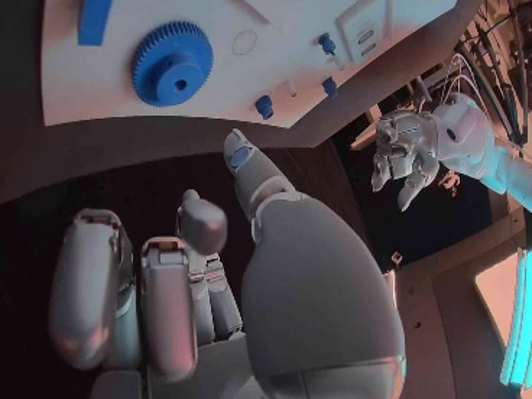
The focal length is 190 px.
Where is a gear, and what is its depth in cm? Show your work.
Location: (169, 61)
Endpoints: (172, 22), (172, 106)
Apparent size = 106 − 22 = 84 px
Real size ≈ 4.7 cm
Depth = focal length × real size / apparent size = 190 × 4.7 / 84 = 10.6 cm
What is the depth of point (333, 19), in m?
0.141
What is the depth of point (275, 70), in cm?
18.8
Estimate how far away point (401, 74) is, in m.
0.351
